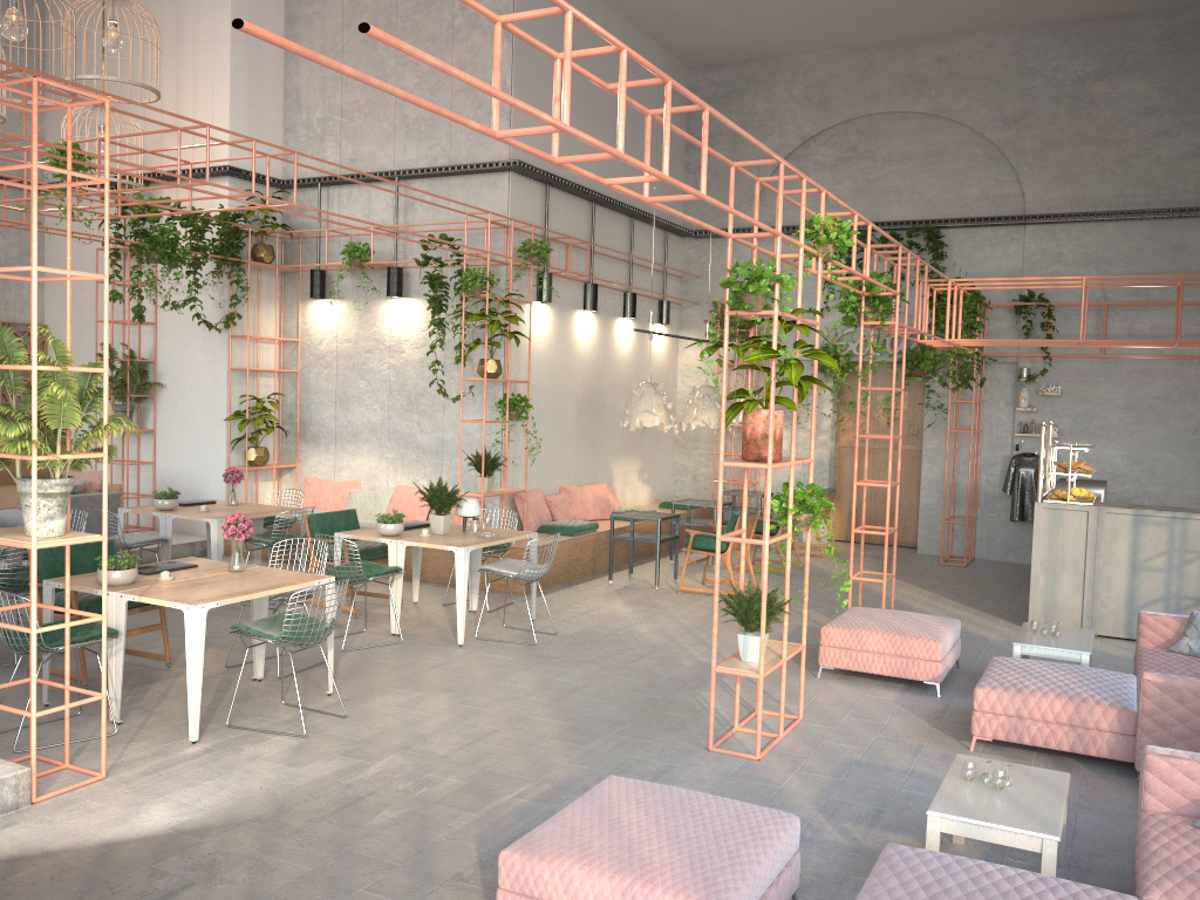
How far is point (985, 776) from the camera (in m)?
4.62
